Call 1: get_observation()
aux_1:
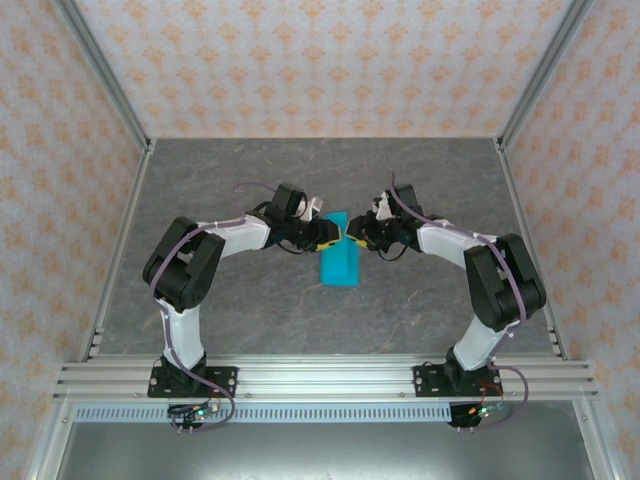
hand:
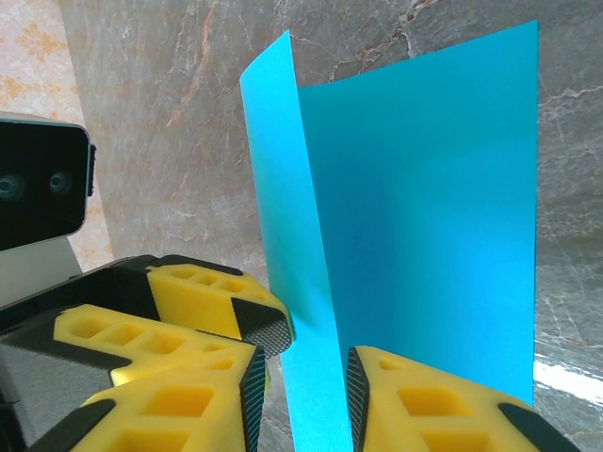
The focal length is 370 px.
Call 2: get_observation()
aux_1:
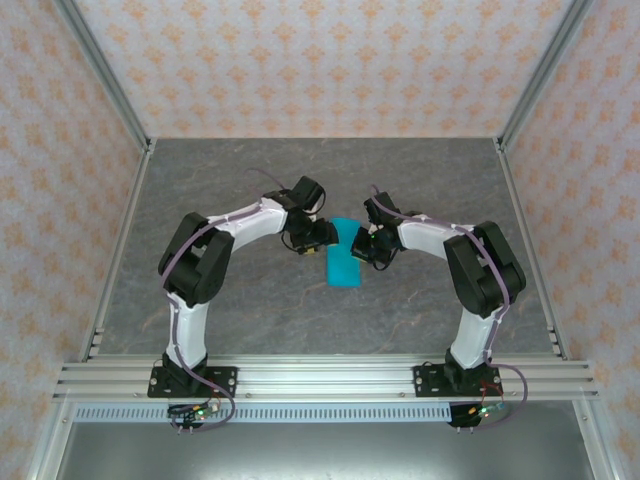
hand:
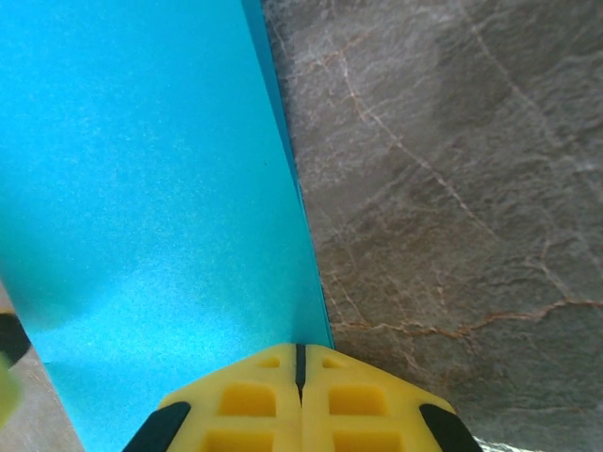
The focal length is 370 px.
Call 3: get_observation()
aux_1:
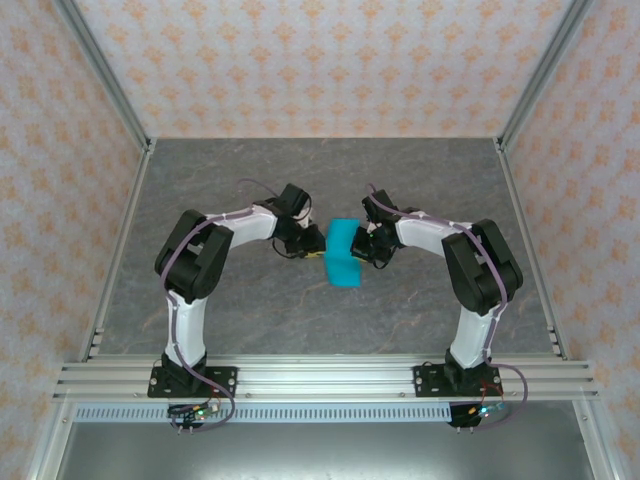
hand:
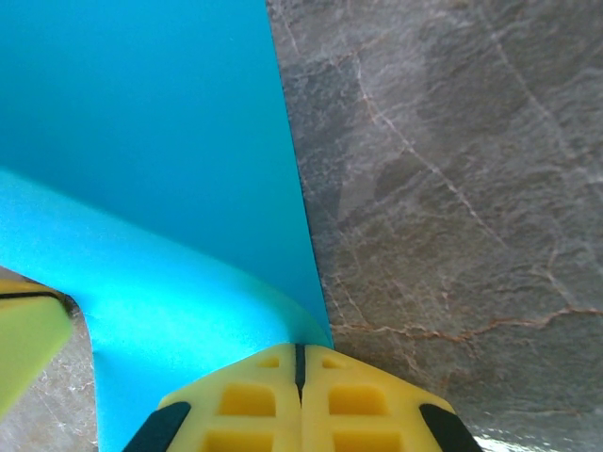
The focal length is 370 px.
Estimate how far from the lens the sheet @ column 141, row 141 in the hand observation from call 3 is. Around 0.089 metres.
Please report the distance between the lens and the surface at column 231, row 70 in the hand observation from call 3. Around 0.073 metres.
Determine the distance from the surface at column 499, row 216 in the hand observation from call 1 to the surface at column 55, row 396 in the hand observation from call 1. Around 0.138 metres.
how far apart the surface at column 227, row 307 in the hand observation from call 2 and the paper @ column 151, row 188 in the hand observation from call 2 Around 0.034 metres.
